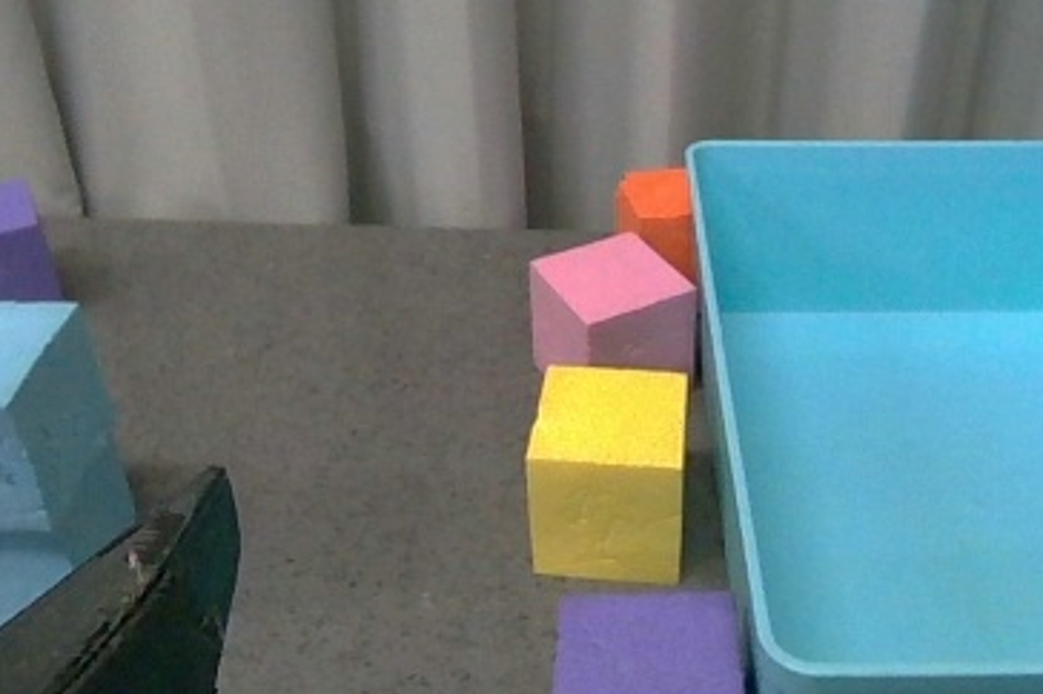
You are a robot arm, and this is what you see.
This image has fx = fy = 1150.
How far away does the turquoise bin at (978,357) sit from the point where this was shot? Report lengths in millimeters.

591 mm

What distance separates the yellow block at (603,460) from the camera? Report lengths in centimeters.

42.9 cm

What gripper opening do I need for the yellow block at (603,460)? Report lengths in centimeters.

5.9 cm

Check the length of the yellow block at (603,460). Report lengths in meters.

0.084 m

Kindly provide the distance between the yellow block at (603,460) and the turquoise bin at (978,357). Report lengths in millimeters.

256 mm

